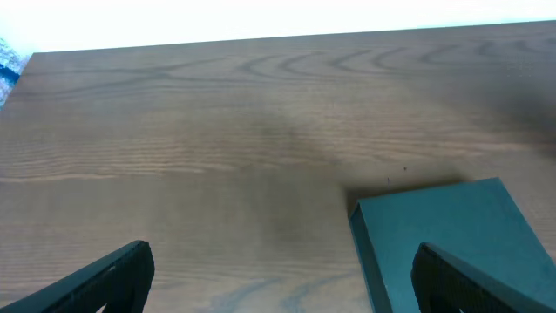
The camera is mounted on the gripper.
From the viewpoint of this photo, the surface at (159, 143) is 54.3 cm away.
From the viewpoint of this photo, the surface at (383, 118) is 54.5 cm away.
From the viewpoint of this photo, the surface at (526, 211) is 44.2 cm away.
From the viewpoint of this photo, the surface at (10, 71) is 64.9 cm away.
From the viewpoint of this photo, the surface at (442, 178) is 47.7 cm away.
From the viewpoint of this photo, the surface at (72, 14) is 62.0 cm away.
